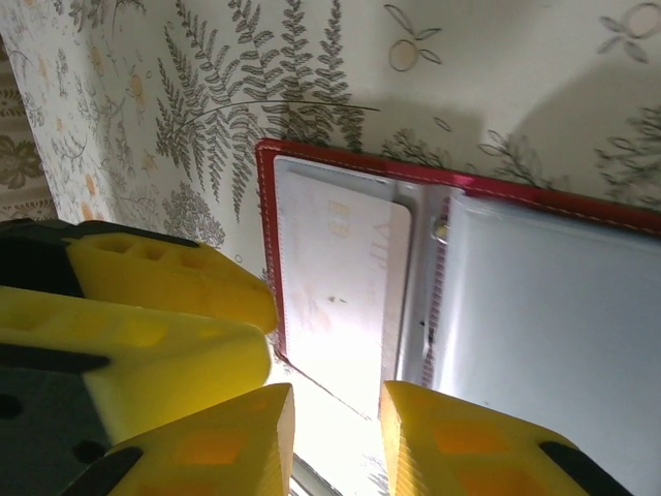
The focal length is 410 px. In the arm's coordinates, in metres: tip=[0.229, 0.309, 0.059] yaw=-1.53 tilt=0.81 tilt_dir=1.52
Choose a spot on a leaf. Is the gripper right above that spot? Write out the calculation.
Leaf: pixel (398, 14)
Where the gripper would land: (432, 333)
Error right in the picture ≈ -0.021 m
Error up in the picture ≈ 0.085 m
Picture right, in the arm's axes = (cos(yaw), sin(yaw)) = (cos(-1.53), sin(-1.53)) = (0.041, -0.999)
Picture up, in the arm's axes = (-sin(yaw), cos(yaw)) = (0.999, 0.041)
Move = error right × picture right + error up × picture up = -0.021 × (0.041, -0.999) + 0.085 × (0.999, 0.041) = (0.084, 0.024) m
New position = tip + move = (0.229, 0.309) + (0.084, 0.024) = (0.313, 0.333) m
Length of the move = √(0.084² + 0.024²) = 0.087 m
Lined up (within 0.02 m)? 0.087 ≥ 0.02, so no
